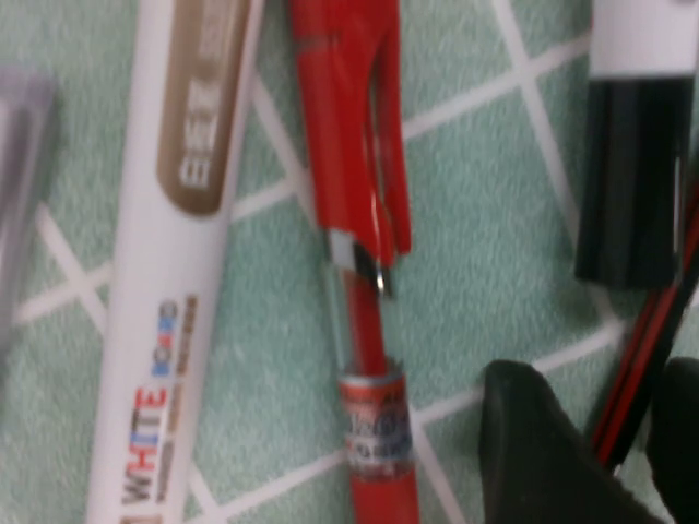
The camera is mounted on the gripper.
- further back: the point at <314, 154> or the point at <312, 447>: point at <312, 447>
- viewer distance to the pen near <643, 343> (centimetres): 11.2
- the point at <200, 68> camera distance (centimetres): 9.0
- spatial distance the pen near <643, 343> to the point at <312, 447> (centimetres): 5.9
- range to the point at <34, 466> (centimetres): 11.2
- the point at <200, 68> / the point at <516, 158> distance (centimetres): 5.0
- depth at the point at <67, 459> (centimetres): 11.3
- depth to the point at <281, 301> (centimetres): 10.9
